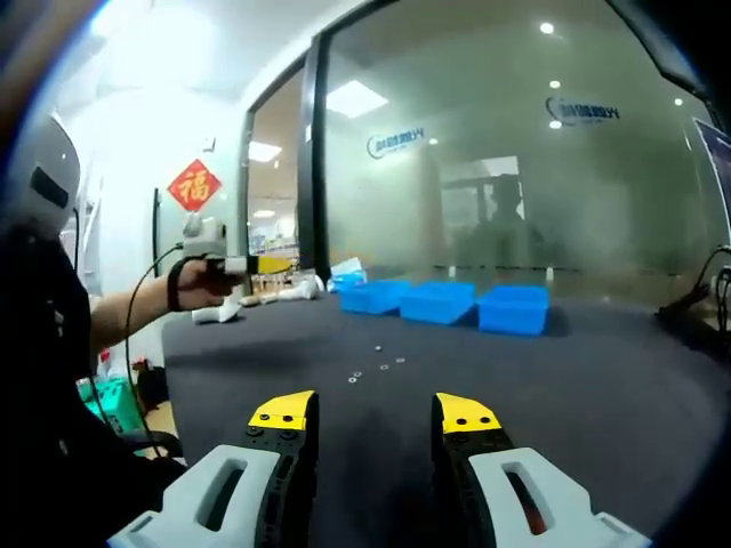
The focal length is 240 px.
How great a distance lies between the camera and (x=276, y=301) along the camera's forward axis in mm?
727

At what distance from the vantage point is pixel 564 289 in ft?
1.61

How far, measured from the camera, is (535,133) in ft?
1.51

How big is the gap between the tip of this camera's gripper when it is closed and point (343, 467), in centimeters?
7.6

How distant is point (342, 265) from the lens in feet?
2.81

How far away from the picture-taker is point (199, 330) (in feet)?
1.39

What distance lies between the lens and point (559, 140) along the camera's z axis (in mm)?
423

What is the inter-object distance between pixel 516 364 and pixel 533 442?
13.4 cm

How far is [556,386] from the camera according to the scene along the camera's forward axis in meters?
0.17

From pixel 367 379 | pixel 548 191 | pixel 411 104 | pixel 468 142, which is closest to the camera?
pixel 367 379

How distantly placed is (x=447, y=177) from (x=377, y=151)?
0.994 feet

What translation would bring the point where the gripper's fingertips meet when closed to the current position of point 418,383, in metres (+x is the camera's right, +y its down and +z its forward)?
(0.032, 0.050, 0.106)

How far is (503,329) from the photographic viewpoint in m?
0.35

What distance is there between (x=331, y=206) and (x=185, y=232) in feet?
2.50

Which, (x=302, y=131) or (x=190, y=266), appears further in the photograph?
(x=302, y=131)

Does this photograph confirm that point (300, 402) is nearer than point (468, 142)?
Yes

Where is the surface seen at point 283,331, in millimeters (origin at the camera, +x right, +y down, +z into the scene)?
(-175, 95, 427)

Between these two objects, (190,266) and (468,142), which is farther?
(468,142)

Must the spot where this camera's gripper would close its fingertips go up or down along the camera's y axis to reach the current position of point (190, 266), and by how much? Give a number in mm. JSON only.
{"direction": "up", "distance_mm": 78}

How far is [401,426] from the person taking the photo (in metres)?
0.17

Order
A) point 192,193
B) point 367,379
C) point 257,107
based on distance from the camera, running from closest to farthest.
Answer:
1. point 367,379
2. point 192,193
3. point 257,107

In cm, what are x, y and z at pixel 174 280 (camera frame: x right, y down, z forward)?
(-29.9, -0.2, 26.5)

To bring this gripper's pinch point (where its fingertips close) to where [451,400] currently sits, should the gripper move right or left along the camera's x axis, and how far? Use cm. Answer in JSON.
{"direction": "right", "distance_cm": 2.2}

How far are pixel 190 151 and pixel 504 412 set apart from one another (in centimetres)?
212.4

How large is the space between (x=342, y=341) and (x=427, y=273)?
0.46m

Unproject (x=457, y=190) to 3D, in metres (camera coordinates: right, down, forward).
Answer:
(0.237, -0.269, 0.648)

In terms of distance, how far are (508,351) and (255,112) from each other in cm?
232.4
